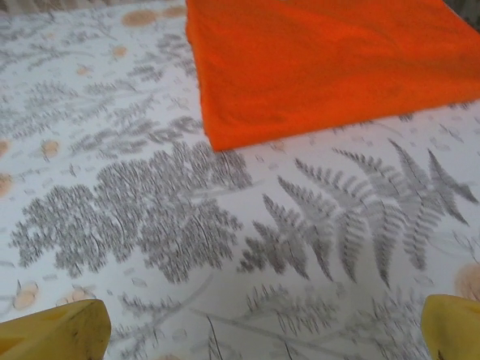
**Question:** How big is the sideways gap from the hand to the orange cloth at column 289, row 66, and which way? Round it.
**Answer:** 1 inch right.

**Question:** Using the camera on my hand, how far up or down is the orange cloth from where I point? Round it.
**Answer:** 2 inches up.

**Question:** Along the direction of approach, how far does the orange cloth lie ahead of the tips? Round it.
**Answer:** 8 inches.

